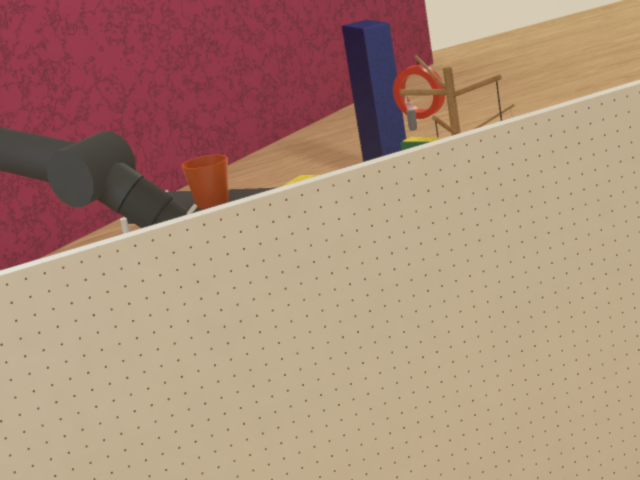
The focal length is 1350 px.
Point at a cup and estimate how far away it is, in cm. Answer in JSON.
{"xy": [207, 180], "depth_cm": 245.7}
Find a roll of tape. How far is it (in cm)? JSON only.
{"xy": [433, 82], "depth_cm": 257.7}
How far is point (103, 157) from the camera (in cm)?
198.9
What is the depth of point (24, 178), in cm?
514.8
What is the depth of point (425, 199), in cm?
204.0
